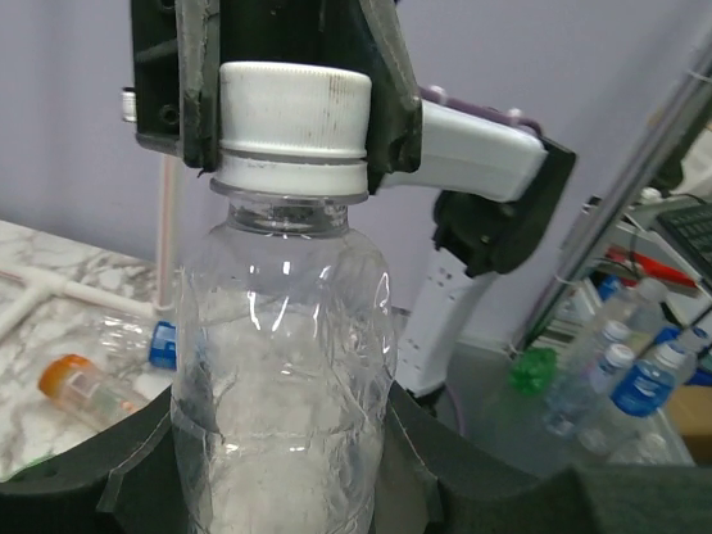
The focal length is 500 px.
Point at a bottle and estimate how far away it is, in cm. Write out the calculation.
Location: (78, 388)
Opposite edges: (75, 416), (104, 373)
Apparent span = √((104 - 75)² + (416 - 373)²) = 52 px
Actual span ≈ 6.1 cm
Depth = focal length · actual span / apparent span = 500 · 6.1 / 52 = 58.7 cm
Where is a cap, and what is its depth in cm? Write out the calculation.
Location: (295, 118)
Opposite edges: (222, 126), (365, 132)
Apparent span = √((365 - 222)² + (132 - 126)²) = 143 px
Actual span ≈ 2.7 cm
Depth = focal length · actual span / apparent span = 500 · 2.7 / 143 = 9.4 cm
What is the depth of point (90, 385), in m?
0.620
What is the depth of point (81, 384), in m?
0.618
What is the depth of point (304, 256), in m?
0.096
